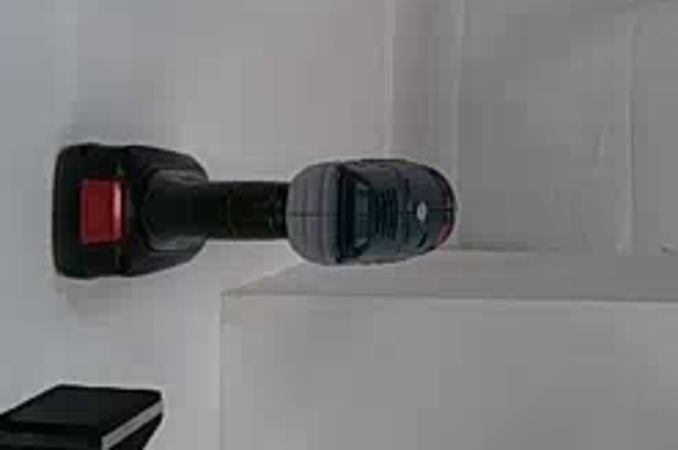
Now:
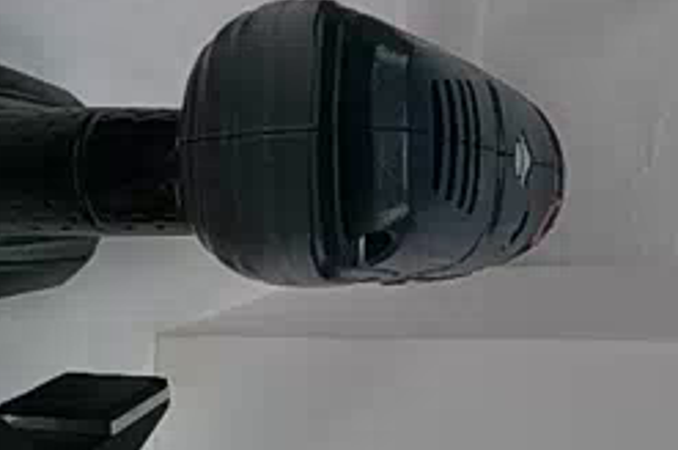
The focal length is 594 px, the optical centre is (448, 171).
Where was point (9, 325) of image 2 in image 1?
[156, 284]
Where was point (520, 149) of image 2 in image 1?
[420, 207]
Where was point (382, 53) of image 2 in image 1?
[359, 185]
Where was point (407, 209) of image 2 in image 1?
[366, 239]
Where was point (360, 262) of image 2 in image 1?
[351, 257]
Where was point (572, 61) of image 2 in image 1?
[534, 79]
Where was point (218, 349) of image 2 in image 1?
[262, 304]
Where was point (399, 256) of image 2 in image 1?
[363, 255]
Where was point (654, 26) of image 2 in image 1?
[604, 51]
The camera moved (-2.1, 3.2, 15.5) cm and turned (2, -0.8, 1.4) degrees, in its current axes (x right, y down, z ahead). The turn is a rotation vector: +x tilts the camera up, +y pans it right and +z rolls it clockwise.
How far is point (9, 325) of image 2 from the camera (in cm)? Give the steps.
In image 1: (156, 284)
Lens distortion: small
Corrected for the turn = (156, 284) rotated by (-2, 0.8, -1.4) degrees = (167, 312)
Disparity in x = 167 - 9 = 158 px
Pixels from centre = 167 - 448 = -281 px
Depth = (focal length × move right - pixels from centre × move ahead) / disparity = (594 × (-2.1) - (-281) × 15.5) / 158 = (-1247.4 - (-4355.5)) / 158 = 3108.1 / 158 = 19.7 cm
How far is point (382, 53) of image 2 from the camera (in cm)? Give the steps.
In image 1: (359, 185)
Lens distortion: small
Corrected for the turn = (359, 185) rotated by (-2, 0.8, -1.4) degrees = (368, 208)
Disparity in y = 208 - 53 = 155 px
Pixels from centre = 208 - 171 = 37 px
Depth = (focal length × move down - pixels from centre × move ahead) / disparity = (594 × 3.2 - 37 × 15.5) / 155 = (1900.8 - 573.5) / 155 = 1327.3 / 155 = 8.6 cm
